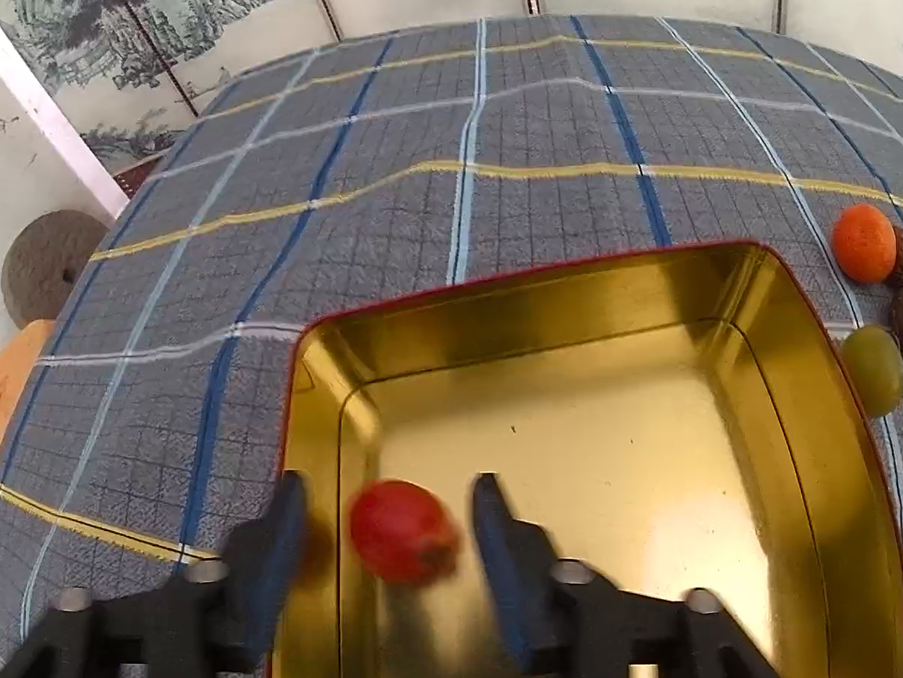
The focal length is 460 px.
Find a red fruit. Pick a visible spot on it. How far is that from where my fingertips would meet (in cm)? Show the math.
Where the fingertips would meet: pixel (384, 483), depth ≈ 13.1 cm
Red fruit: pixel (402, 534), depth ≈ 12.7 cm
Ahead = object depth - fingertip depth = 12.7 - 13.1 = -0.4 cm
Right of the fingertips ≈ 0.5 cm
Down from the fingertips ≈ 1.5 cm
Straight-line distance = sqrt(ahead^2 + right^2 + down^2) = sqrt((-0.4)^2 + 0.5^2 + 1.5^2) = 1.6 cm
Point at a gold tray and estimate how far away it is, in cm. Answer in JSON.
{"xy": [665, 409], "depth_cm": 14.6}
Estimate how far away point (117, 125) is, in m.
1.141
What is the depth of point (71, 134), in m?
1.149
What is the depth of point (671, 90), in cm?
24.9
